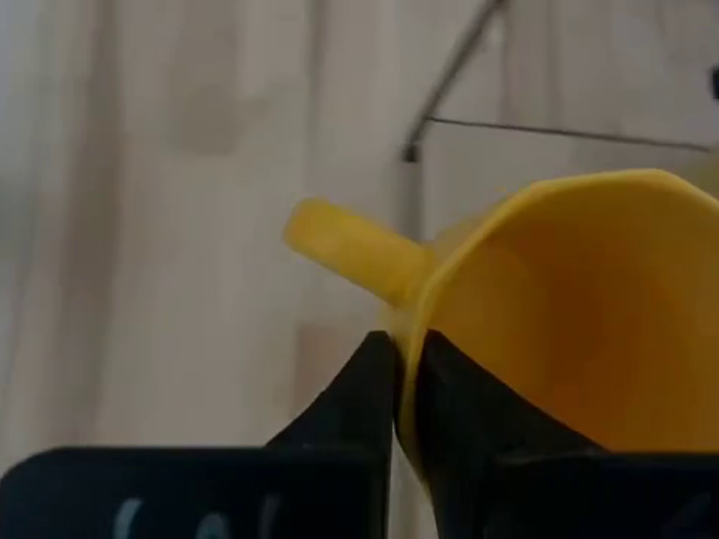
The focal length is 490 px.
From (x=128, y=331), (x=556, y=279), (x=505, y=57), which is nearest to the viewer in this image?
(x=556, y=279)

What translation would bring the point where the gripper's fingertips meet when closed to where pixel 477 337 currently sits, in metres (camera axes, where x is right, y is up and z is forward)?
(0.023, 0.000, 0.034)

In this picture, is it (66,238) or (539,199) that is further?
(66,238)

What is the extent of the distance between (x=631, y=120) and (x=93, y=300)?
0.39m

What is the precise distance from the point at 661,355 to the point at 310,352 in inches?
8.15

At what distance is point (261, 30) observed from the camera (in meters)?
0.33

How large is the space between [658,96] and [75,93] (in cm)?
41.4

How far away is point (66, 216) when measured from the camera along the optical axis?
289 mm

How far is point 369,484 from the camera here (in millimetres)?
35

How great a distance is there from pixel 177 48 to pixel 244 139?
7.5cm

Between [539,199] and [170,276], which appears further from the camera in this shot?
[170,276]

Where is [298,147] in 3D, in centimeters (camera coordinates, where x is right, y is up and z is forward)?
(-4.0, 8.0, 31.8)

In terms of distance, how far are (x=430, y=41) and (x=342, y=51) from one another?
6.5cm

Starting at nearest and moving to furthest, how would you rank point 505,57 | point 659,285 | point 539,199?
1. point 539,199
2. point 659,285
3. point 505,57

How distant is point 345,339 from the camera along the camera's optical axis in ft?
1.00

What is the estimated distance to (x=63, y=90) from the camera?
0.985 feet

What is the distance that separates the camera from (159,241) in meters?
0.29

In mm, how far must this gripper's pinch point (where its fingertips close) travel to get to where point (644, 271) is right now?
66

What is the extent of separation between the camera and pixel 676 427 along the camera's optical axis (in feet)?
0.39

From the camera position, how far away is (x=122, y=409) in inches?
10.90

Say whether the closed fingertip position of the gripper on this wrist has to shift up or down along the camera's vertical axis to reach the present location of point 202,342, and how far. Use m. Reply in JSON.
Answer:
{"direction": "down", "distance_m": 0.023}

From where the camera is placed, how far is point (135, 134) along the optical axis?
303 mm

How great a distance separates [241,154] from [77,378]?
0.538 feet

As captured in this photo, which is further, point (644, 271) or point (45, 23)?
point (45, 23)

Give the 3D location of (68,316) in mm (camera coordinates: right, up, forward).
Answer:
(-168, -27, 280)

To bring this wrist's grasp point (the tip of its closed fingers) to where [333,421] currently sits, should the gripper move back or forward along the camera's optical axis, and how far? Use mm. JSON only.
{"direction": "back", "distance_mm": 44}

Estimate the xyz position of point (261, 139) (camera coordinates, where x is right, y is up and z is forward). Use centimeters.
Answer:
(-6.3, 8.4, 31.5)
